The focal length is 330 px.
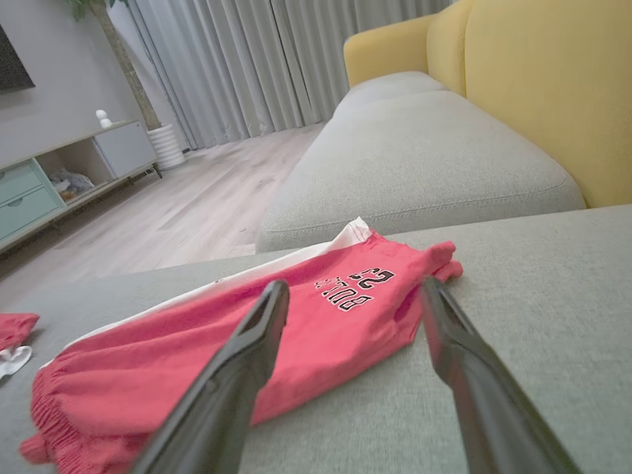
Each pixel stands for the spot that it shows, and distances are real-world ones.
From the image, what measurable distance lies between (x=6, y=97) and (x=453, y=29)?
106.20 inches

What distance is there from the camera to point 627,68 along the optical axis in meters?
0.38

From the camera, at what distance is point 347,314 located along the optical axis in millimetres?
229

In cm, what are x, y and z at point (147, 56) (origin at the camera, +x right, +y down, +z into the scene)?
(-170.0, -181.8, 357.6)

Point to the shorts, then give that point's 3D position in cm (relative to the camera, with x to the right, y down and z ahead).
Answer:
[323, 322], at (0.6, 6.3, 23.3)

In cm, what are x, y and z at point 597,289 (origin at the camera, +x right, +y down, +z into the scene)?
(19.9, 3.6, 20.6)

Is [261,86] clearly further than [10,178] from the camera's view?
Yes

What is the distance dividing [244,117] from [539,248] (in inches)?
150.39

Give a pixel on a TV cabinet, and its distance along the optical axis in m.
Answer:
(26,191), 1.960 m

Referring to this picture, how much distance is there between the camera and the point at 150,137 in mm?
3049

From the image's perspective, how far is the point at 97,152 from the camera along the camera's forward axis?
8.044 ft

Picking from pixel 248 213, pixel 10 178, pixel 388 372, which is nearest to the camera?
pixel 388 372

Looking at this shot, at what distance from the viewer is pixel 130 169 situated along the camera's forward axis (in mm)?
2671

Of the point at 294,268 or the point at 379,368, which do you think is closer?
the point at 379,368

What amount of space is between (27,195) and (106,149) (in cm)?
66.6

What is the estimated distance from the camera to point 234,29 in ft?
10.98

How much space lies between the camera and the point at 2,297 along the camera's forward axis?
1.60 metres

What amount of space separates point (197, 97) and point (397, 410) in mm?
4079

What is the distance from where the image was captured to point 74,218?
256.5cm
